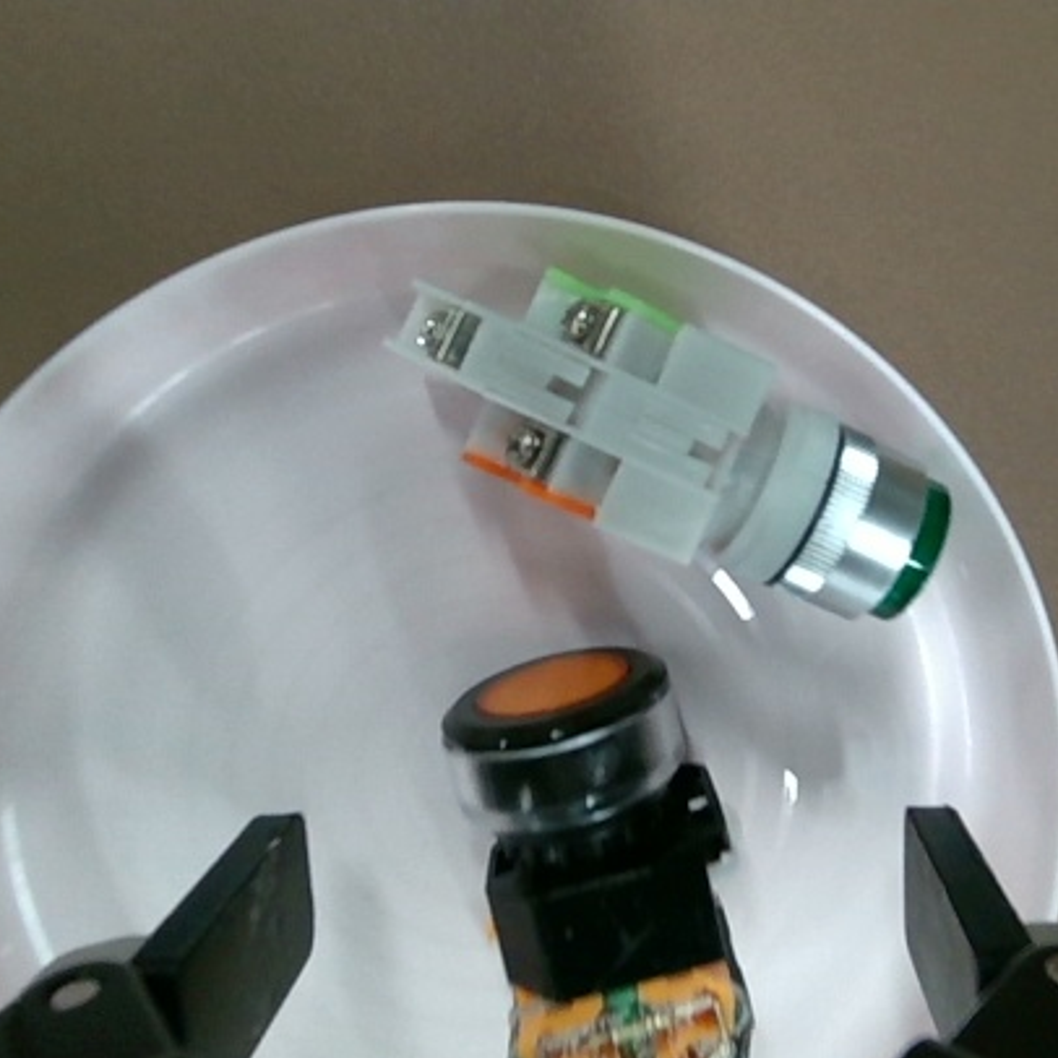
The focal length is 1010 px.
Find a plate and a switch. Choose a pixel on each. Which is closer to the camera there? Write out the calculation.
Plate: pixel (69, 611), depth ≈ 15.9 cm
Switch: pixel (574, 746), depth ≈ 13.9 cm
Compare the depths: 13.9 < 15.9
Closer: switch
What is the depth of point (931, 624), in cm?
16.7
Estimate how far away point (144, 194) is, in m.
0.162
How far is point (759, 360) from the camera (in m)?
0.135
